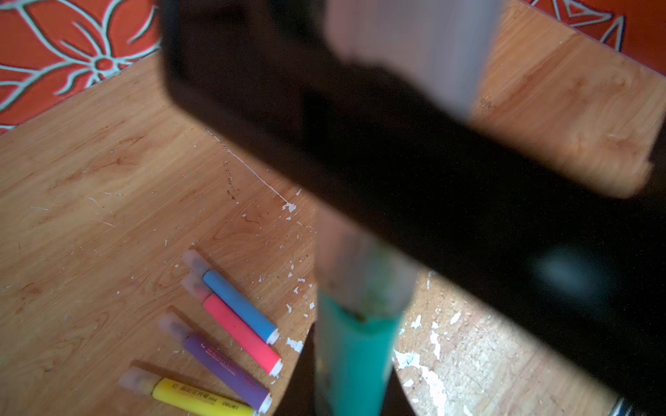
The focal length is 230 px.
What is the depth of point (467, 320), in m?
0.241
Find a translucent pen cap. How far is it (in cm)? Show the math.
Position in the image: (193, 259)
Endpoints: (185, 251), (206, 272)
Apparent size = √((206 − 185)² + (272 − 251)²) = 30 px
Actual size ≈ 3.4 cm
Depth = focal length × actual size / apparent size = 230 × 3.4 / 30 = 26.1 cm
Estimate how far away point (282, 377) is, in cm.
22.7
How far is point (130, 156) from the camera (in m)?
0.321
